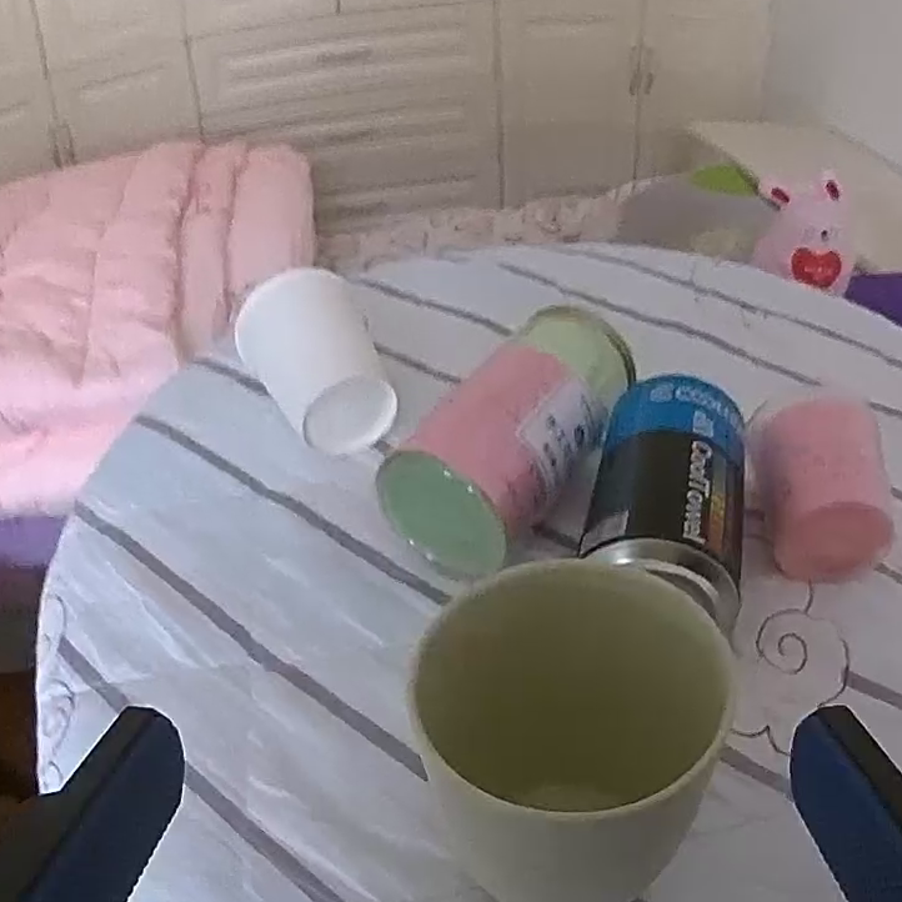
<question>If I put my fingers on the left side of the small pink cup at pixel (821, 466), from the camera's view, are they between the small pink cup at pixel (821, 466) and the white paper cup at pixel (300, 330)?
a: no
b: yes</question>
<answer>b: yes</answer>
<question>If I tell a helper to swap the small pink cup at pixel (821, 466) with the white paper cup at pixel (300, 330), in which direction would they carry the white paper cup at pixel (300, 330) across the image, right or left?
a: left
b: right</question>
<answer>b: right</answer>
